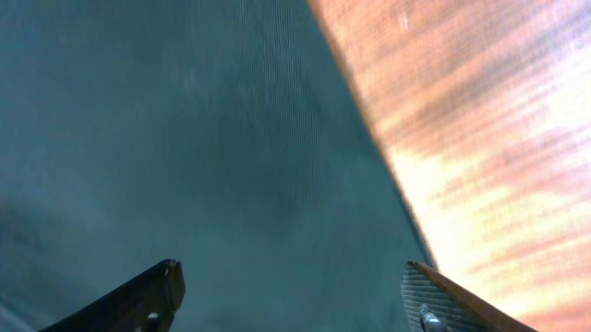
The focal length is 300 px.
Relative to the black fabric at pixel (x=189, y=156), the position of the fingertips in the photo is lower.
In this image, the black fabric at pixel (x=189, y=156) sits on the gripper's left.
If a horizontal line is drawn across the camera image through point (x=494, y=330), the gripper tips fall above it.
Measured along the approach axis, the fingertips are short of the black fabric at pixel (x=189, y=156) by 80 millimeters.
